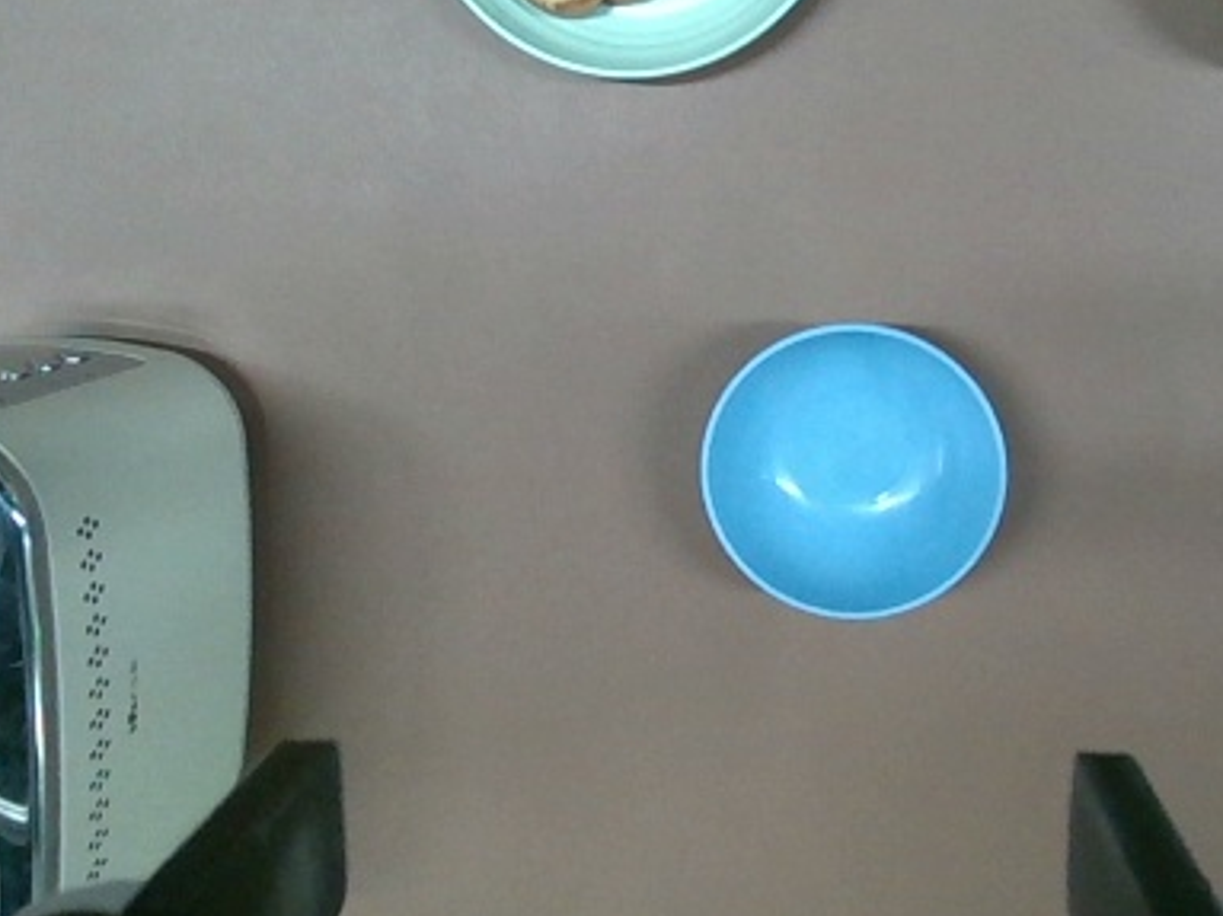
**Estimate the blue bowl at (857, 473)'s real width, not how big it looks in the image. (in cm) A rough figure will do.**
approx. 14 centimetres

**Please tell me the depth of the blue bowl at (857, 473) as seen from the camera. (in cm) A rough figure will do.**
approx. 59 centimetres

